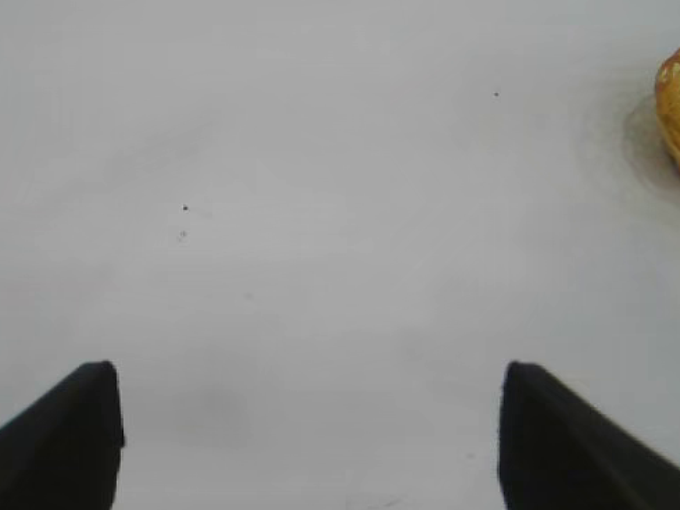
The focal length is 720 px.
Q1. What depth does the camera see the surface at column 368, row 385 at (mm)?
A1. Roughly 357 mm from the viewpoint.

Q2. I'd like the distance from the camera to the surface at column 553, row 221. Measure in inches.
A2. Around 16.5 in.

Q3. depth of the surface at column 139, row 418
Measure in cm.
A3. It's 34.4 cm away.

